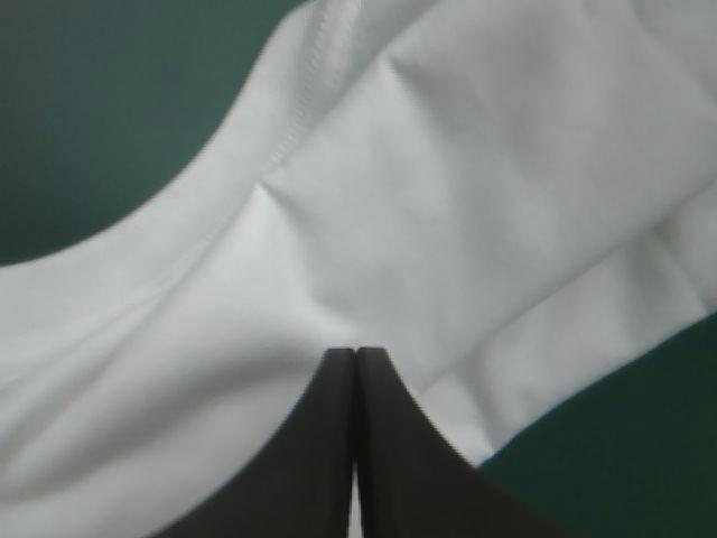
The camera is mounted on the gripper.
Q1. How much farther off is the surface at (575, 211) than the surface at (70, 161), in centimetres? Roughly is fine. Format: JSON
A1. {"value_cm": 5}

Q2. Compare the depth of the surface at (701, 122) and the surface at (449, 466); which is closer to the camera? Format: JSON
A2. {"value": "surface at (449, 466)"}

Q3. Estimate the camera's range to the surface at (403, 307). (Unit: centimetres) Roughly is fine. Format: JSON
A3. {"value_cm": 17}

Q4. How far is the surface at (27, 111) from me, looking through this camera, in centimetres? Roughly is fine. Format: JSON
A4. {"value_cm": 14}

Q5. Let me know the depth of the surface at (166, 424). (Unit: centimetres) Roughly is fine. Format: JSON
A5. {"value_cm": 15}

Q6. Distance between the surface at (449, 466) and the surface at (70, 161) please
(Unit: centimetres) Roughly is fine. Format: JSON
A6. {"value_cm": 12}

